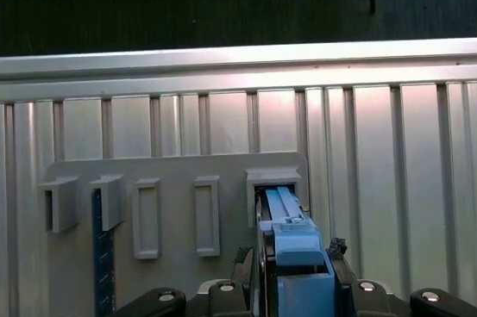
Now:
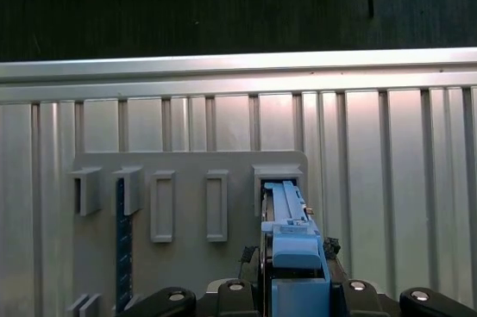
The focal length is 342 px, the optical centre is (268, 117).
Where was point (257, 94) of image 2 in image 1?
[256, 91]
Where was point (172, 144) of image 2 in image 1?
[162, 148]
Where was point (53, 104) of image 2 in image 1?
[30, 104]
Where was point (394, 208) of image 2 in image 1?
[409, 216]
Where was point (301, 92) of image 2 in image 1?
[304, 88]
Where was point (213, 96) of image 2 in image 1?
[207, 93]
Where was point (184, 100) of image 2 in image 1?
[174, 98]
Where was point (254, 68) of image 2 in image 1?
[251, 62]
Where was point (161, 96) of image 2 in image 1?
[149, 94]
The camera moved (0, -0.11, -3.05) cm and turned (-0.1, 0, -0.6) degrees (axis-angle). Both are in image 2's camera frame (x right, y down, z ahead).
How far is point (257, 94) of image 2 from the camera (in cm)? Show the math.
Match in image 1: (256, 91)
Lens distortion: small
Without the rotation = (256, 91) rotated by (0.1, 0, 0.6) degrees = (256, 90)
Shift in y = 90 − 94 = -4 px, too small to triangulate
Depth ≈ 31.4 cm
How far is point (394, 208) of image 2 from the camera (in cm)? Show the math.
Match in image 1: (409, 216)
Lens distortion: small
Without the rotation = (409, 216) rotated by (0.1, 0, 0.6) degrees = (408, 217)
Shift in x = 408 − 394 = 14 px
Pixels from centre = 408 − 268 = 140 px
Depth = (focal length × move right − pixels from centre × move ahead) / shift = (342 × 0 − 140 × (-3.05)) / 14 = (0 − (-427)) / 14 = 427 / 14 = 30.5 cm
